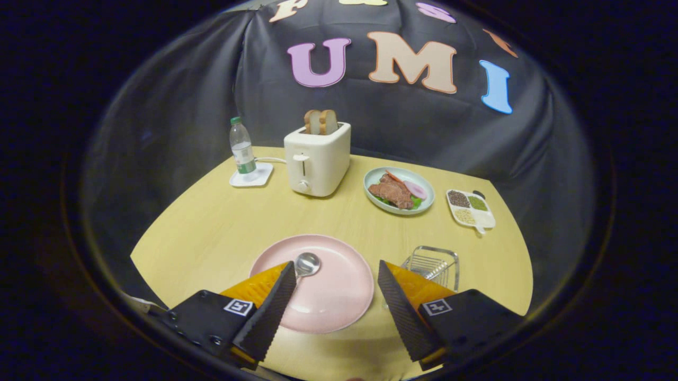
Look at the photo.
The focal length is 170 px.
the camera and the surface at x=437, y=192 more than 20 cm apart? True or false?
true
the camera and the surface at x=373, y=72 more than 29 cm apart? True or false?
true
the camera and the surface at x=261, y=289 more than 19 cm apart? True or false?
false
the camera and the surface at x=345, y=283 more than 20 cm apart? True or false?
true
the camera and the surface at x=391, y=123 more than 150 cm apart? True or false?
false
